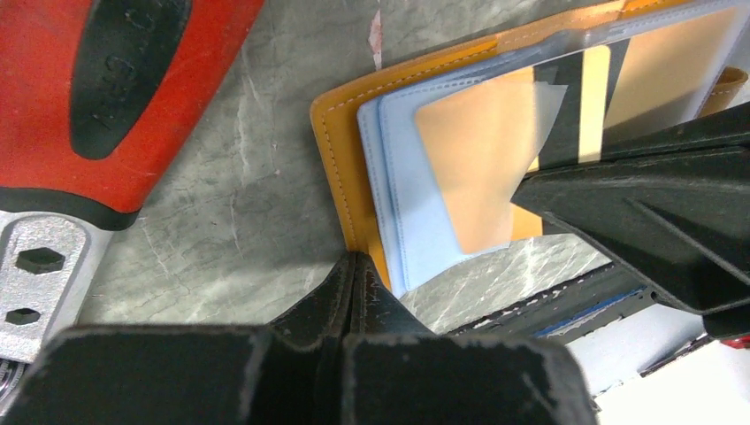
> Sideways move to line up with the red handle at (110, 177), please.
Left: 1.9 inches.
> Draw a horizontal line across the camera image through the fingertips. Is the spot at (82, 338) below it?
Yes.
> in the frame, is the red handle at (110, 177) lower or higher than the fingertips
Higher.
